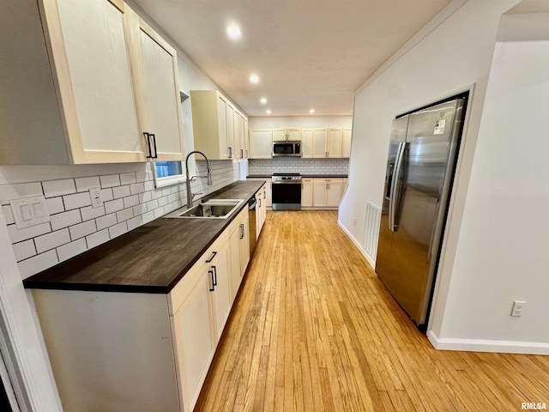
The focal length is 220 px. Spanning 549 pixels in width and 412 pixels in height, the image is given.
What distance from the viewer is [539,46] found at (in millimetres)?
1258

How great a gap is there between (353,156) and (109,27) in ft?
11.8

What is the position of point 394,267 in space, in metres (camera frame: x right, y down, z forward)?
(1.21, 0.62, 2.20)

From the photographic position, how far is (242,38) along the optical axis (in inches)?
81.2

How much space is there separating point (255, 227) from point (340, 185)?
3491 mm

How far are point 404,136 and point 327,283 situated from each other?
1.75 meters

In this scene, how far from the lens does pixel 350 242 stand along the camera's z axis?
378 cm

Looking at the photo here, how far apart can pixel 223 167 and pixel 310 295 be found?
265 cm

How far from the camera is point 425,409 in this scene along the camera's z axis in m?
1.28

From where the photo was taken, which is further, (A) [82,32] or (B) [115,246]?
(B) [115,246]

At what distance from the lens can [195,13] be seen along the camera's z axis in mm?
1705

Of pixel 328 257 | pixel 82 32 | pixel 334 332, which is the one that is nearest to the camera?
pixel 82 32

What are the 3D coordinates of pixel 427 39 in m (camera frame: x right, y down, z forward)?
(1.32, -1.44, 1.88)

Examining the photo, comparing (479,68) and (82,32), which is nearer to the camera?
(82,32)

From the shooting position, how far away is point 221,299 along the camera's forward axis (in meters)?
1.69

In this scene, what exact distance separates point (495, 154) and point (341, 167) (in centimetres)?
503

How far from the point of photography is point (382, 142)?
2740 mm

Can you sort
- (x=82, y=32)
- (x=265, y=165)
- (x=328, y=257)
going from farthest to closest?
(x=265, y=165) → (x=328, y=257) → (x=82, y=32)

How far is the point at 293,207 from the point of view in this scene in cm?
602

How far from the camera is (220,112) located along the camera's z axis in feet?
8.95

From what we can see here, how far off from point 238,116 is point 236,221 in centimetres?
246

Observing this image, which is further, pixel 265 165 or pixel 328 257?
pixel 265 165

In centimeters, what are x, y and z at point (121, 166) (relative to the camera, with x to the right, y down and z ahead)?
(-106, -27, 150)
